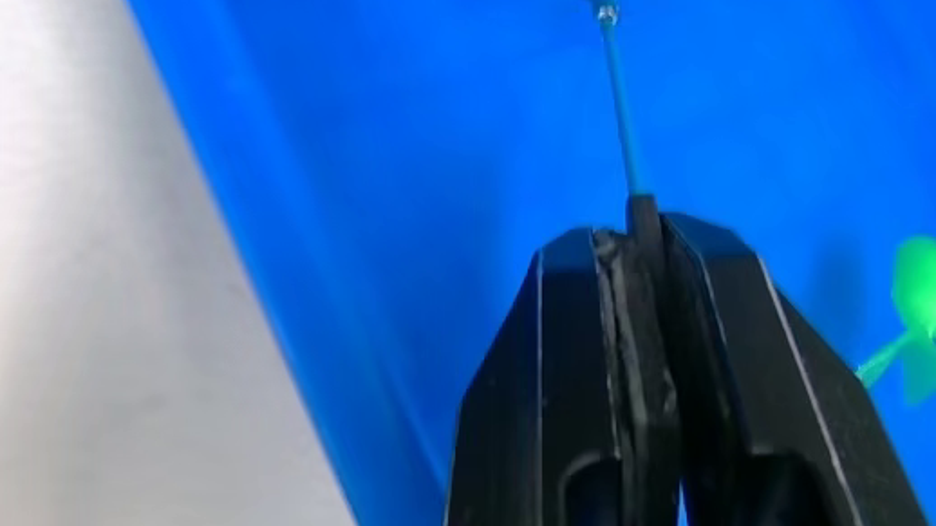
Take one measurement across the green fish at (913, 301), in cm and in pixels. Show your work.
Real size ≈ 3.8 cm
Endpoints: (907, 241), (924, 398)
Size in pixels = √((924 - 907)² + (398 - 241)²) = 158 px
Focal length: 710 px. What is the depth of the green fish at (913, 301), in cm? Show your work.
Depth = focal length × real size / size in pixels = 710 × 3.8 / 158 = 17.1 cm
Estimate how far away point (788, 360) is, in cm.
6.5
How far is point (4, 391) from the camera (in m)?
0.132
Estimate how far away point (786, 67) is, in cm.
18.5
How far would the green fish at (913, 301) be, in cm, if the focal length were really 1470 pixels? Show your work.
Depth = focal length × real size / size in pixels = 1470 × 3.8 / 158 = 35.4 cm
